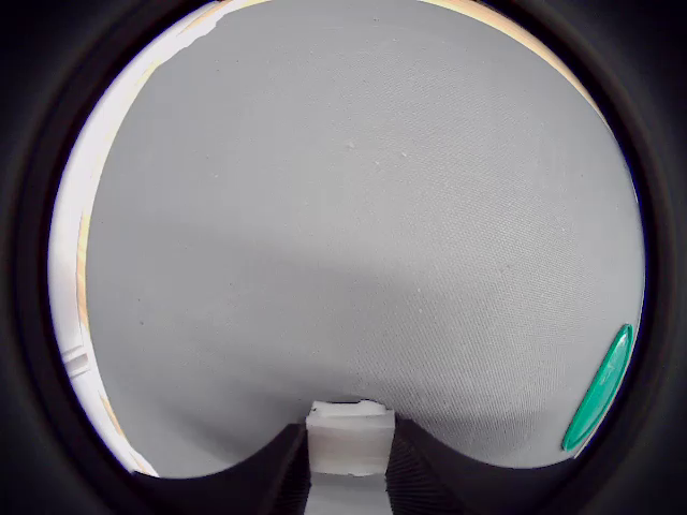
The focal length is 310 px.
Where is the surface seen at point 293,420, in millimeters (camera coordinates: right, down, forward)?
(-17, 49, 83)

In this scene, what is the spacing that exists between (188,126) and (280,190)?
5.2 cm

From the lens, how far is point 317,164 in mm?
79

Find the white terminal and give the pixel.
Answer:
[347,439]

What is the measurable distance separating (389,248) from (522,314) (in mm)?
45

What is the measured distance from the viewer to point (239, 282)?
0.270ft

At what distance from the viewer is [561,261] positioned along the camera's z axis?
0.071m

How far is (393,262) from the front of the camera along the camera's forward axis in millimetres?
77

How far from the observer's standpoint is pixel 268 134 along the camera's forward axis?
8.0 centimetres

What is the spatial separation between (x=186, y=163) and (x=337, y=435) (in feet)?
0.319

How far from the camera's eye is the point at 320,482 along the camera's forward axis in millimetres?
83

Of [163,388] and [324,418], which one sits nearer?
[324,418]

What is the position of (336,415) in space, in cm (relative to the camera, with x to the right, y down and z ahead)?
(-0.3, 3.8, 6.8)

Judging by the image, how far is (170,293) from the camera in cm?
8.6

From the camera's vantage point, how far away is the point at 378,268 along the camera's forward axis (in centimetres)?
7.8

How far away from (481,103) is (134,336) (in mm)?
159

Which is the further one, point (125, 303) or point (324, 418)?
point (125, 303)
